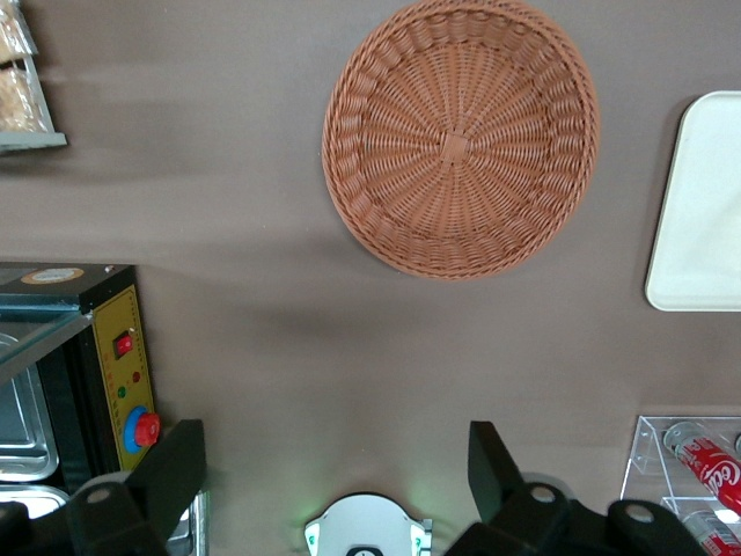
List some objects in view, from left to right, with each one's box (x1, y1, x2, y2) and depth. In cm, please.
1. black and yellow machine: [0, 263, 160, 493]; 49.6 cm
2. round wicker basket: [322, 0, 599, 280]; 51.6 cm
3. clear plastic bin: [621, 416, 741, 536]; 68.1 cm
4. white rectangular tray: [646, 92, 741, 312]; 57.3 cm
5. red soda bottle: [663, 422, 741, 514]; 57.1 cm

